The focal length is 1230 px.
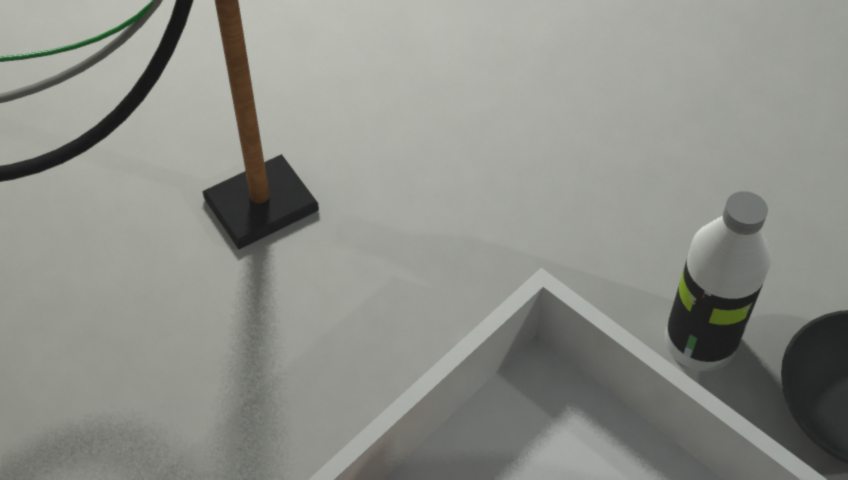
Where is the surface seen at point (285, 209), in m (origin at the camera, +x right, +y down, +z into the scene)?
(-0.123, -0.027, 1.094)

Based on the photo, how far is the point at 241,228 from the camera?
1.081 meters

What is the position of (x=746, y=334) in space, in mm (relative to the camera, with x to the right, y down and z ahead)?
(272, 80, 1035)

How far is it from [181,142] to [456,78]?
27.4cm

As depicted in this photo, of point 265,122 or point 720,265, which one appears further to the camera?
point 265,122

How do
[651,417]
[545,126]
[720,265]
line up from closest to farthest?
[720,265]
[651,417]
[545,126]

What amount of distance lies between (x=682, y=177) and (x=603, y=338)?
9.73 inches

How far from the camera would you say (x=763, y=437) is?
35.21 inches

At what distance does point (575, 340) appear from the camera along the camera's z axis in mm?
988

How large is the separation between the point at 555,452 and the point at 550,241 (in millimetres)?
209

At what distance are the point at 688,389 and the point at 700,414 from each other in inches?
0.83

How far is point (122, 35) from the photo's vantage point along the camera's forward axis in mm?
881

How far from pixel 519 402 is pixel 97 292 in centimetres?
37.5

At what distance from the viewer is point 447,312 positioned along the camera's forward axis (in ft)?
3.436

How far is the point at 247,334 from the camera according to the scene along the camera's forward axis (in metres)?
1.034

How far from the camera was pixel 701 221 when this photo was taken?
110.6 cm

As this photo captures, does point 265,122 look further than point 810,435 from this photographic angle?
Yes

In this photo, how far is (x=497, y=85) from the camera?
1.205 metres

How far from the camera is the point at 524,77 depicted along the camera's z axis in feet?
3.974

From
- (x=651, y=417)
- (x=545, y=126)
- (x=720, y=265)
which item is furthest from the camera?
(x=545, y=126)

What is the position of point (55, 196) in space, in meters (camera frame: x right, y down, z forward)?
(-0.337, -0.040, 1.121)

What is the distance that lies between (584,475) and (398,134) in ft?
1.260
